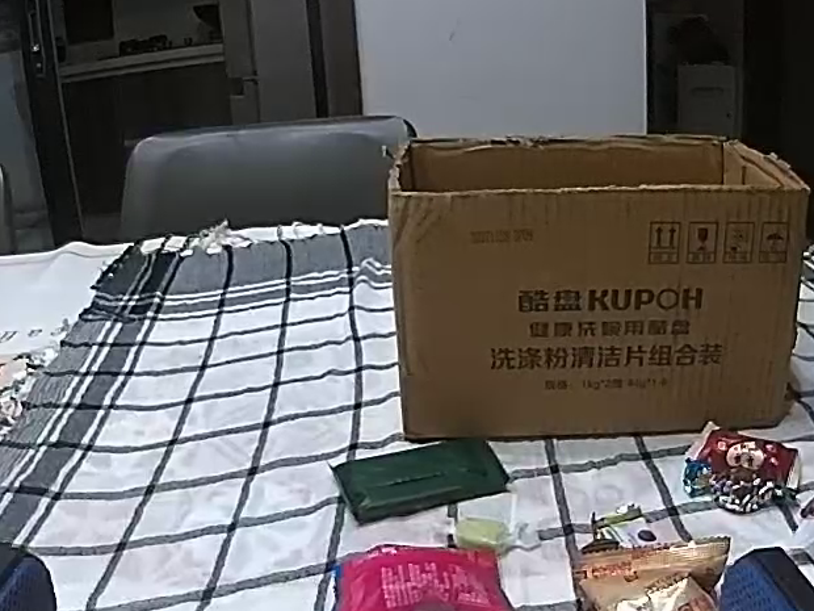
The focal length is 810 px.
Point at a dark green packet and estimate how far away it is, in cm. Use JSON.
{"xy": [420, 480], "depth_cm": 42.8}
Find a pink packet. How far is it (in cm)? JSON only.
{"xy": [420, 589], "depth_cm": 33.1}
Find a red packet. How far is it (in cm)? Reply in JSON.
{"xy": [746, 457], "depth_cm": 40.9}
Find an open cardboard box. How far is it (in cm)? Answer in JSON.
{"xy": [598, 287], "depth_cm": 42.5}
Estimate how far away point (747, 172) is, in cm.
48.8
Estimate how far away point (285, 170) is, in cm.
95.3
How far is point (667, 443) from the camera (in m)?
0.46
